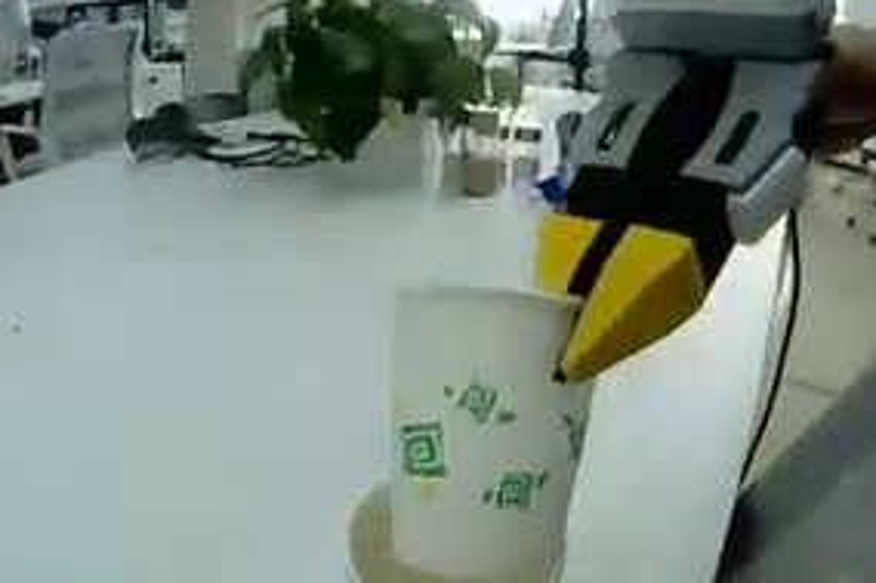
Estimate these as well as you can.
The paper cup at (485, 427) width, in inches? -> 2.2 inches
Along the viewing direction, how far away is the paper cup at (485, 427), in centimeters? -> 17.7 centimeters
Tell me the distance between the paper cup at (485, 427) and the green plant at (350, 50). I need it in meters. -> 0.718 meters
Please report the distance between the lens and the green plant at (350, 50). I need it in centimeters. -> 77.5 centimeters
